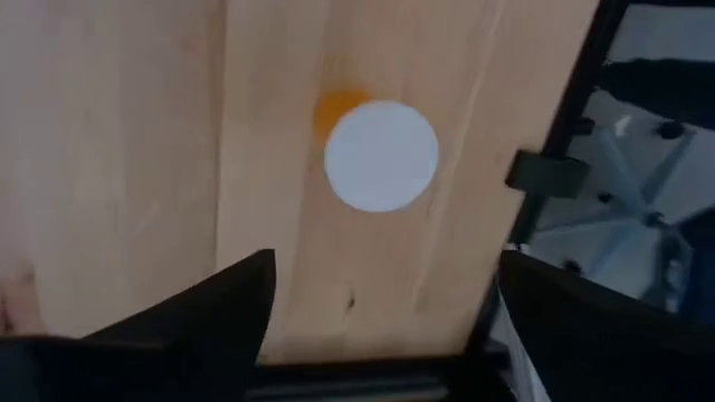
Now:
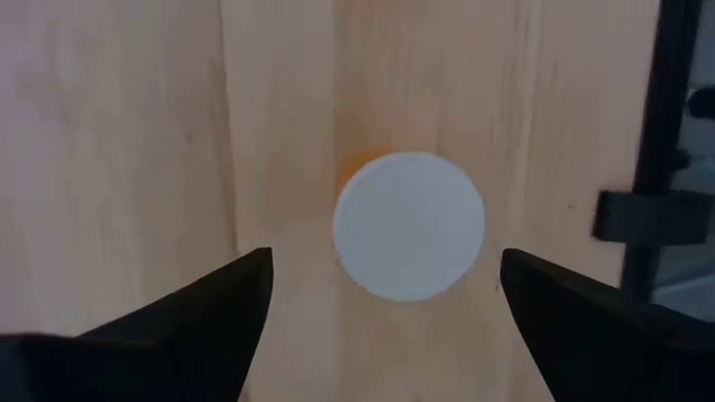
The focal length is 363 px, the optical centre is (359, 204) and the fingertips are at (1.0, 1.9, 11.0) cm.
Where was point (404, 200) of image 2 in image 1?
[383, 139]
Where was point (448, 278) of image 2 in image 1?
[402, 200]
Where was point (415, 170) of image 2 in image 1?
[394, 116]
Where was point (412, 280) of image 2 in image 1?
[380, 199]
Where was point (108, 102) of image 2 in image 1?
out of view
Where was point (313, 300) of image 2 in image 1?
[282, 202]
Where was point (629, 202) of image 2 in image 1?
[535, 162]
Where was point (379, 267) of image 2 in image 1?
[357, 185]
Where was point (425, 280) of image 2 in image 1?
[389, 200]
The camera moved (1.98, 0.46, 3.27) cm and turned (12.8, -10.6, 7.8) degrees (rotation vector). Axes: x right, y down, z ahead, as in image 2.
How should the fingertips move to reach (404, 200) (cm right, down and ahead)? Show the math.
In image 1: (383, 139)
Lens distortion: small
With the camera's turn undone = (383, 139) rotated by (-12.8, 10.6, -7.8) degrees = (447, 213)
Disparity in x = 447 - 404 = 43 px
Pixels from centre = 447 - 359 = 88 px
Depth = (focal length * move right - pixels from centre * move ahead) / disparity = (363 * 1.98 - 88 * 3.27) / 43 = (718.74 - 287.76) / 43 = 430.98 / 43 = 10.0 cm
Right of the camera = (x - centre x) * depth / focal length = (404 - 359) * 10.0 / 363 = 1.2 cm
Down from the camera = (y - centre y) * depth / focal length = (200 - 204) * 10.0 / 363 = -0.1 cm
From the fingertips = (right, down, depth) - fingertips = (1.2, -0.1, 10.0) - (1.0, 1.9, 11.0) = (0.2, -2.0, -1.0) cm
Between the fingers? no
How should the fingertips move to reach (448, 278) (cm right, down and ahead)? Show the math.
In image 1: (402, 200)
Lens distortion: small
With the camera's turn undone = (402, 200) rotated by (-12.8, 10.6, -7.8) degrees = (479, 273)
Disparity in x = 479 - 448 = 31 px
Pixels from centre = 479 - 359 = 120 px
Depth = (focal length * move right - pixels from centre * move ahead) / disparity = (363 * 1.98 - 120 * 3.27) / 31 = (718.74 - 392.4) / 31 = 326.34 / 31 = 10.5 cm
Right of the camera = (x - centre x) * depth / focal length = (448 - 359) * 10.5 / 363 = 2.6 cm
Down from the camera = (y - centre y) * depth / focal length = (278 - 204) * 10.5 / 363 = 2.1 cm
From the fingertips = (right, down, depth) - fingertips = (2.6, 2.1, 10.5) - (1.0, 1.9, 11.0) = (1.6, 0.2, -0.5) cm
Between the fingers? yes
